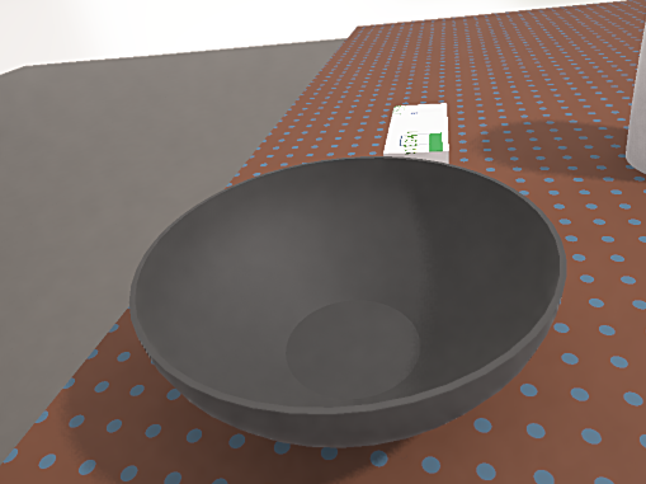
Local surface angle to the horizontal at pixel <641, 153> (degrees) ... 84
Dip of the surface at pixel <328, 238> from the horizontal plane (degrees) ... 43
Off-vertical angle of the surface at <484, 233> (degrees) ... 30
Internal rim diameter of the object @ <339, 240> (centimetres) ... 20.0
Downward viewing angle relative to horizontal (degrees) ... 33
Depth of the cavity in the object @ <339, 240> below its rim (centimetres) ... 7.3
